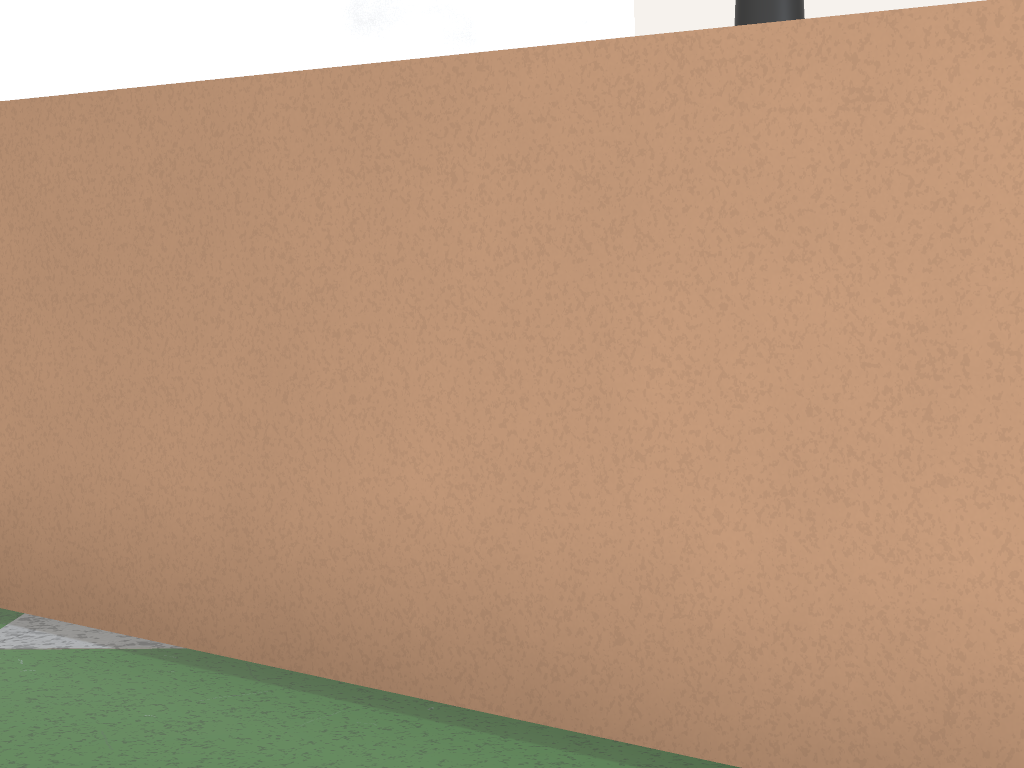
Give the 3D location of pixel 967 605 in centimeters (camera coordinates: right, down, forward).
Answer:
(6.7, 3.3, 32.3)

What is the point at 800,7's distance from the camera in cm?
97.9

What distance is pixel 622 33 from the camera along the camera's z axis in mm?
1285

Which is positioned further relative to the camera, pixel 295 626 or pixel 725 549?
pixel 295 626

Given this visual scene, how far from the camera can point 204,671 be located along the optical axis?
443 millimetres

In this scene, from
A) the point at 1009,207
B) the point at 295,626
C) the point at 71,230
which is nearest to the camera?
the point at 1009,207

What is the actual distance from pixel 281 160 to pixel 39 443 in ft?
0.366

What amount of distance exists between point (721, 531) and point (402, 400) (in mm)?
81

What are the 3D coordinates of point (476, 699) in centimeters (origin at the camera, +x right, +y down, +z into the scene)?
(-0.7, 5.8, 40.2)

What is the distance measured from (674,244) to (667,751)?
3.36 inches

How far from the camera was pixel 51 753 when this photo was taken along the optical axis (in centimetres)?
37.5

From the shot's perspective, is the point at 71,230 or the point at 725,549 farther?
the point at 71,230

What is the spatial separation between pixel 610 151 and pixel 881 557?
0.085 meters

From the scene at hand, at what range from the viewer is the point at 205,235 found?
0.454 meters

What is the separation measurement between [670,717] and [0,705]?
132 millimetres

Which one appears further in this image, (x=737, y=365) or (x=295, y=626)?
(x=295, y=626)

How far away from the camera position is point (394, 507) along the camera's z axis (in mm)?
415

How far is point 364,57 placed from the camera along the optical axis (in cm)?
121.8

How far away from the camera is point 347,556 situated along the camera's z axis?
426 mm

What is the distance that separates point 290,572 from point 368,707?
43 mm

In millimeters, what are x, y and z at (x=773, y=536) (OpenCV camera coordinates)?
(42, 24, 349)

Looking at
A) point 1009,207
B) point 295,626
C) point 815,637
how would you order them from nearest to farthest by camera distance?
point 1009,207, point 815,637, point 295,626

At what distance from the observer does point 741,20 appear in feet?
3.216
